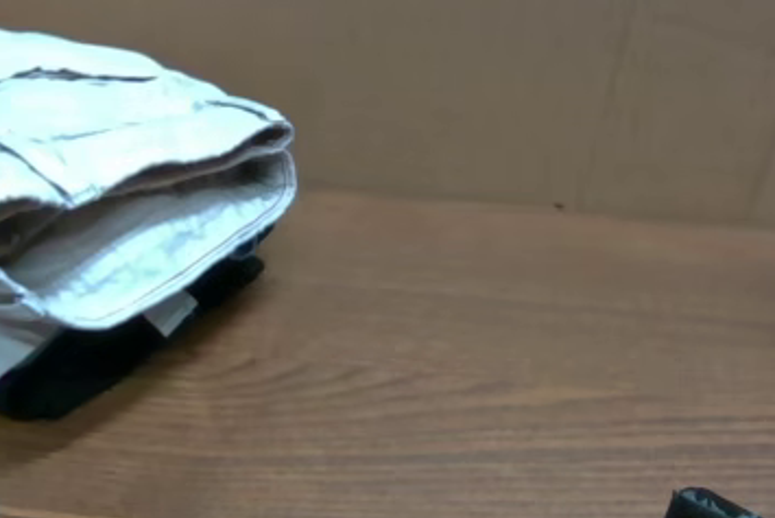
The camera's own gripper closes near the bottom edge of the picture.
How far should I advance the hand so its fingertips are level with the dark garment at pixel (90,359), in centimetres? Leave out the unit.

23.2

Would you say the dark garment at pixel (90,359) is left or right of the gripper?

left

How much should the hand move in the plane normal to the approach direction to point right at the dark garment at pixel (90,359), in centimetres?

12.1 left and 13.1 down

